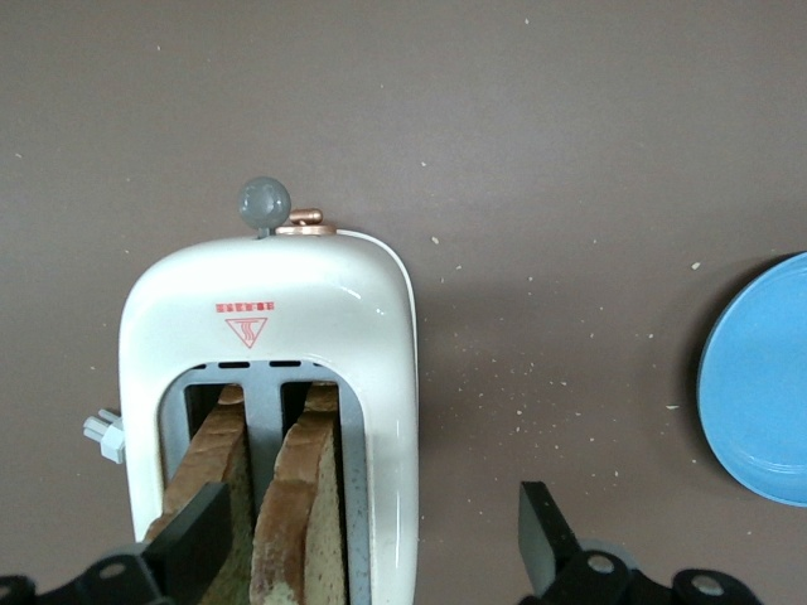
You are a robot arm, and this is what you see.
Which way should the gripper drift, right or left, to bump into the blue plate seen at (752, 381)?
right
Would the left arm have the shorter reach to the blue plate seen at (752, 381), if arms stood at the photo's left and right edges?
no
